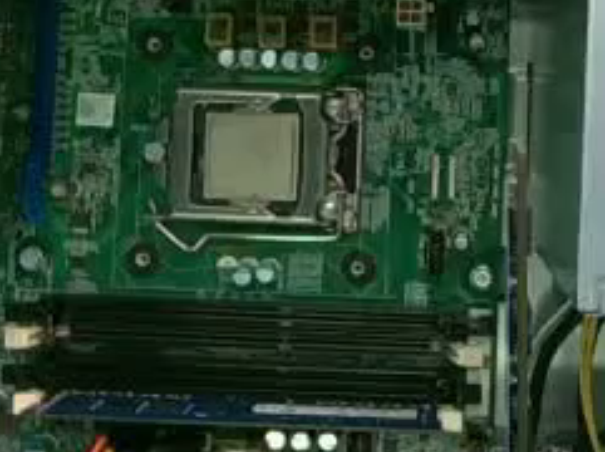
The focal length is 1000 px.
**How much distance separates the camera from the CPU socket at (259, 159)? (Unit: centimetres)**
About 34.3 cm.

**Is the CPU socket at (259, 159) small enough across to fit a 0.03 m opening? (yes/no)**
No.

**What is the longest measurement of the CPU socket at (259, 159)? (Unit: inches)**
About 2.6 in.

